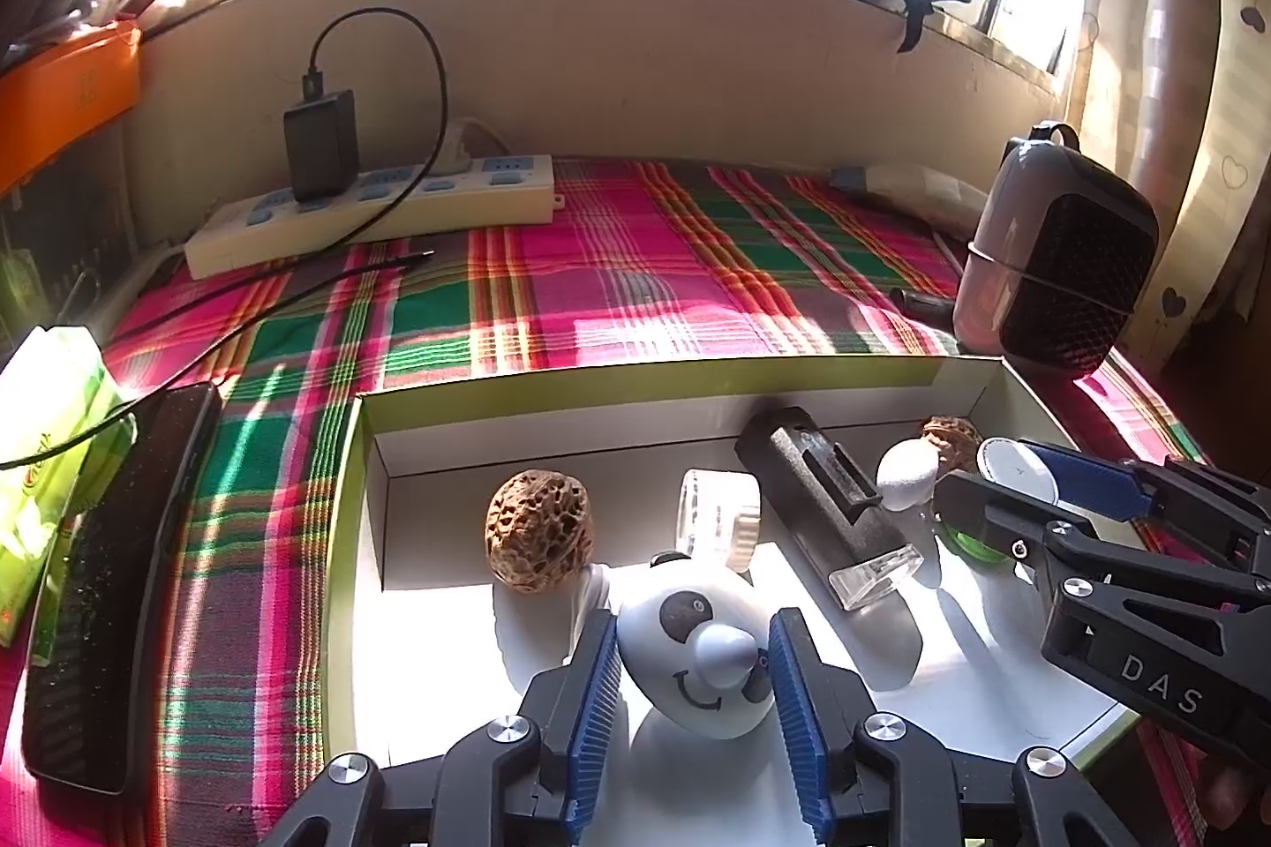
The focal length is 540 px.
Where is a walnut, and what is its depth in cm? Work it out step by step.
Location: (539, 541)
Endpoints: (538, 469), (538, 592)
Span in the image = 592 − 469 = 123 px
Physical span ≈ 3.0 cm
Depth = focal length × physical span / span in the image = 540 × 3.0 / 123 = 13.2 cm
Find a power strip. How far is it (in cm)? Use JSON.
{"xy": [505, 191], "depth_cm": 26.9}
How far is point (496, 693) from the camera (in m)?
0.120
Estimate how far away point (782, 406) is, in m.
0.185
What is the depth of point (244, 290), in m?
0.217
